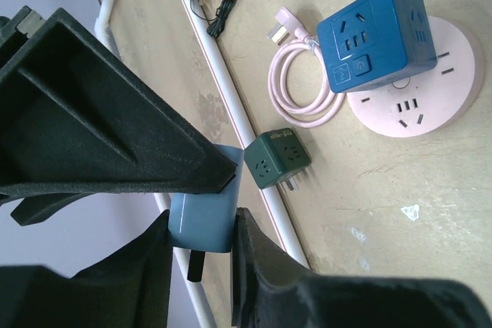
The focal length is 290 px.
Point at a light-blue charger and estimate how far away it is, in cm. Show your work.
Position in the image: (201, 215)
Endpoints: (177, 193), (236, 201)
Span in pixels = √((236 - 177)² + (201 - 193)²) = 60 px
Actual span ≈ 2.3 cm
Depth = focal length × actual span / span in pixels = 290 × 2.3 / 60 = 11.1 cm
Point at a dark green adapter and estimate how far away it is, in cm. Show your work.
Position in the image: (276, 157)
Endpoints: (249, 169), (301, 143)
Span in pixels = √((301 - 249)² + (169 - 143)²) = 58 px
Actual span ≈ 7.4 cm
Depth = focal length × actual span / span in pixels = 290 × 7.4 / 58 = 37.0 cm
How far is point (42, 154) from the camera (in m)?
0.111
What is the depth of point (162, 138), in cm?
11.1
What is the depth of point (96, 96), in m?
0.108
